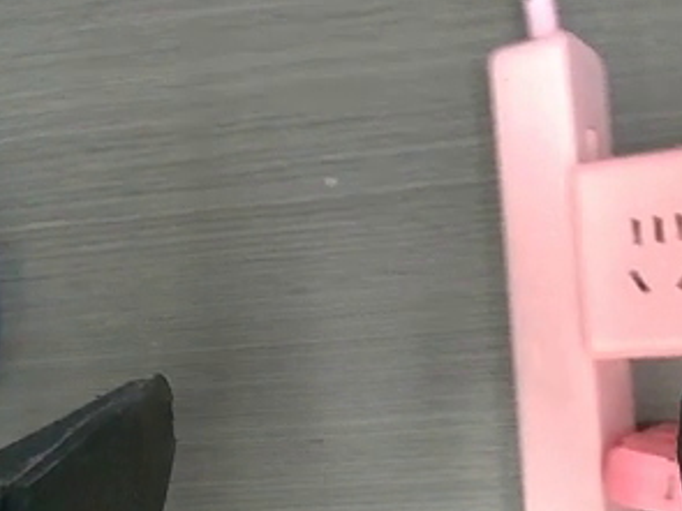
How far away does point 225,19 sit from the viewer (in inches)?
14.03

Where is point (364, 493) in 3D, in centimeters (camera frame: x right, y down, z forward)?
(0.9, 8.8, 33.0)

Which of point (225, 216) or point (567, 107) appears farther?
point (225, 216)

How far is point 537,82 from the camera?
0.920 feet

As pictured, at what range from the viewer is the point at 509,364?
1.052ft

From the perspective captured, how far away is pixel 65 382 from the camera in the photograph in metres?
0.36

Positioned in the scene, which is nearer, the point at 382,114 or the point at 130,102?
the point at 382,114

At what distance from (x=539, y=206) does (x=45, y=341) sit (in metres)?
0.20

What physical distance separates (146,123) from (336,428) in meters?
0.14

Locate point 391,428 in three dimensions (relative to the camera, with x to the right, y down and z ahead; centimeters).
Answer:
(1.9, 6.4, 32.9)

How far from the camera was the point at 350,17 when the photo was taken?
0.34m

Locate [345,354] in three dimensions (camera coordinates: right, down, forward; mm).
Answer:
(2, 37, 336)

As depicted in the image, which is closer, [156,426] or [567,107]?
[156,426]

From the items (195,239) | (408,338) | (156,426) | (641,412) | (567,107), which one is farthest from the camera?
(195,239)

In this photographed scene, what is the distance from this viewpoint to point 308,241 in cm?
34.2

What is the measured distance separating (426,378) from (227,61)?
0.14 meters

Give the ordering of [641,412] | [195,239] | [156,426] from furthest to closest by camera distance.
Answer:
[195,239]
[641,412]
[156,426]

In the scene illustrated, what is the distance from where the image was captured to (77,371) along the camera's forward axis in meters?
0.36

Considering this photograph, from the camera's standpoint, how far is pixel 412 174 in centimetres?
33.4

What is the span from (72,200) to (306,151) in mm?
95

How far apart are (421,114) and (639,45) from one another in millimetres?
82

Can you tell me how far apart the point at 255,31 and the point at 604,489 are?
211 mm

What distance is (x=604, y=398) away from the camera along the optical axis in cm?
26.9
